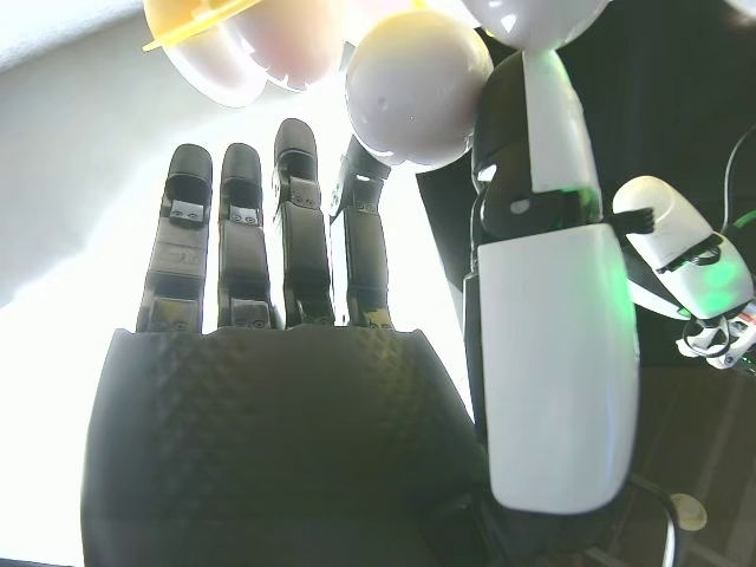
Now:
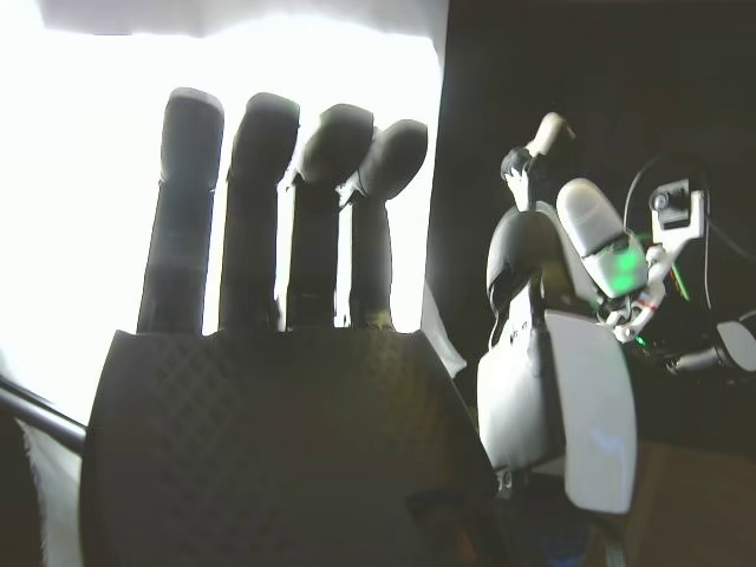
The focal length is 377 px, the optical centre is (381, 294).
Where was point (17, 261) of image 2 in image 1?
[43, 511]
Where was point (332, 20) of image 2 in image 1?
[213, 122]
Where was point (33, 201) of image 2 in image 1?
[24, 470]
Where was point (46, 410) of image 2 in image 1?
out of view
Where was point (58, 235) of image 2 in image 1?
[63, 478]
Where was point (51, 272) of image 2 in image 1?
[75, 502]
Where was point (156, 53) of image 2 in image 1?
[46, 295]
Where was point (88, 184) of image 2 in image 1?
[60, 433]
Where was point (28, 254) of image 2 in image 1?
[49, 502]
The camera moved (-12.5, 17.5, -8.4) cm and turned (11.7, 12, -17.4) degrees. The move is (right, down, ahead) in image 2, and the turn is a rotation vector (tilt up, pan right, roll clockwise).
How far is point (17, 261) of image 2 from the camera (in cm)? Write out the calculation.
In image 1: (43, 511)
Lens distortion: too large to triangulate
Estimated depth ≈ 30.2 cm
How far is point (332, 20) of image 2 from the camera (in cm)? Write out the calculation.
In image 1: (213, 122)
Lens distortion: too large to triangulate
Estimated depth ≈ 42.1 cm
